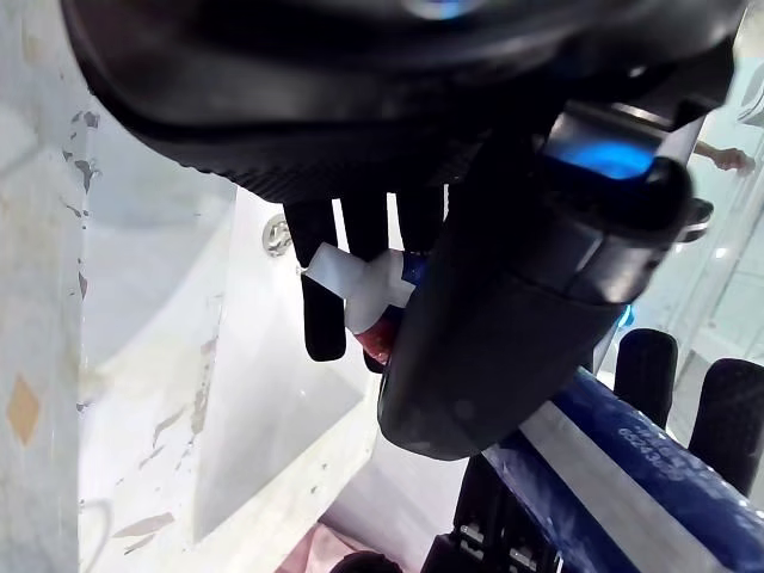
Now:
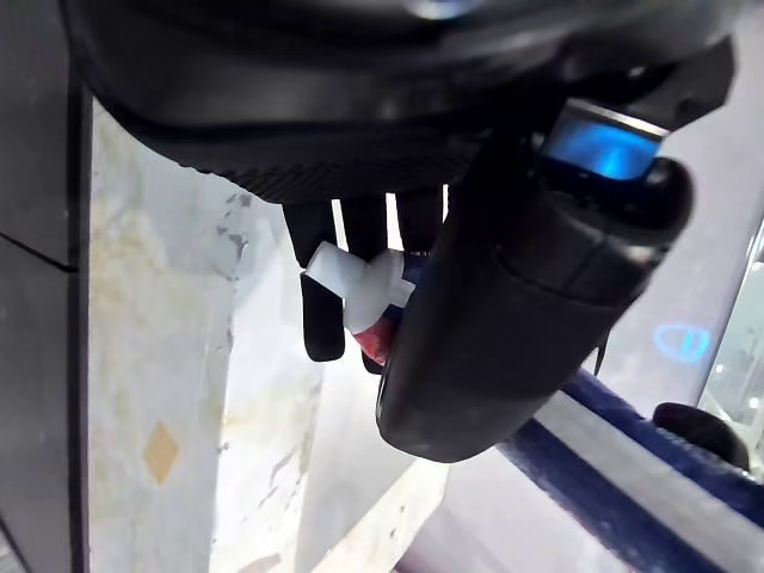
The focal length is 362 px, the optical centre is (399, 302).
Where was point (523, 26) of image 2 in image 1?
on the gripper
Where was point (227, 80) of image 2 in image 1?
on the gripper
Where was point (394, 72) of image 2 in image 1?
on the gripper
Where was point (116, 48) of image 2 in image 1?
on the gripper
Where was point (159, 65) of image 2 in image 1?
on the gripper
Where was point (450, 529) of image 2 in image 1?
[377, 484]
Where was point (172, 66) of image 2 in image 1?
on the gripper
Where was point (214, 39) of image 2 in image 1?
on the gripper
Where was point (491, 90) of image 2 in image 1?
on the gripper
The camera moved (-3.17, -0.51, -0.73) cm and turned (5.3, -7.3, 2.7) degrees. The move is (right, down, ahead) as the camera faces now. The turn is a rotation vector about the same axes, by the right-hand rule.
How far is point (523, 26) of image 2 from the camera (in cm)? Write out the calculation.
In image 1: it moves with the camera, so can't triangulate
Depth by eye ≈ 3.9 cm
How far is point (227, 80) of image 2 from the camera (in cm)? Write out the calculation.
In image 1: it moves with the camera, so can't triangulate
Depth by eye ≈ 4.8 cm
